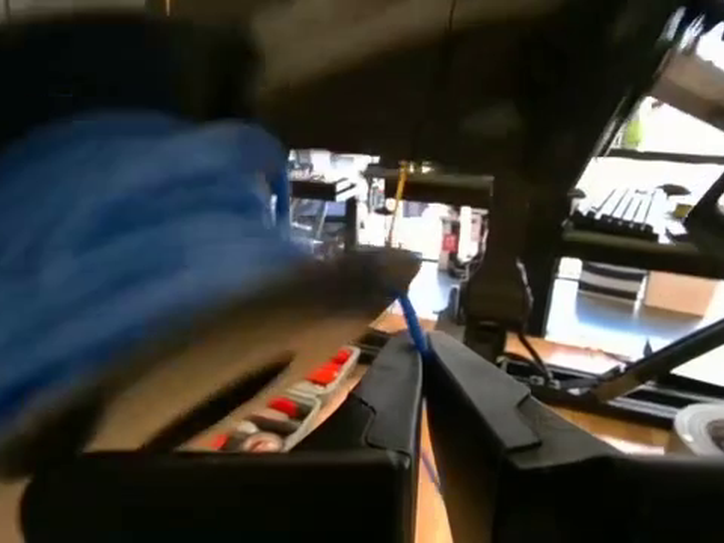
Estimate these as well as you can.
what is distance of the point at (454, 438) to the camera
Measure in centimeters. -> Roughly 7.6 cm.
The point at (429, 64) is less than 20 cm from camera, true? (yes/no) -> Yes
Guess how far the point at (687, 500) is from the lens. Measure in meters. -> 0.034 m, roughly.
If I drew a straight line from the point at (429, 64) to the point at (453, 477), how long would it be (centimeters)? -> Somewhere around 7.7 cm.
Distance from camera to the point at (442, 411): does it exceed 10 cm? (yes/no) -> No
